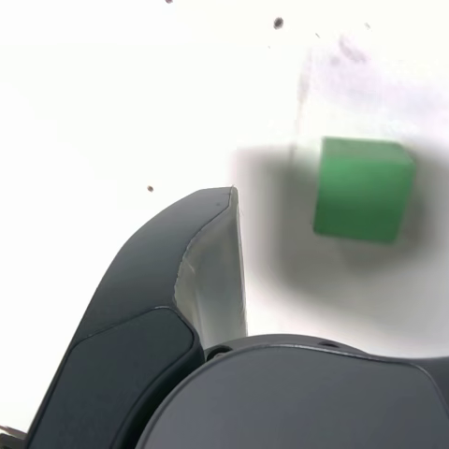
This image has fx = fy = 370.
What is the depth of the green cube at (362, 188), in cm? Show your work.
Real span: about 4.0 cm
Edges: (319, 184), (409, 194)
Span in the image = sqrt((409 - 319)^2 + (194 - 184)^2) = 91 px
Depth = focal length * real span / span in the image = 370 * 4.0 / 91 = 16.3 cm
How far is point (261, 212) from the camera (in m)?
0.226
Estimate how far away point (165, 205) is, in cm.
24.2
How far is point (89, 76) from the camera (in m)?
0.217
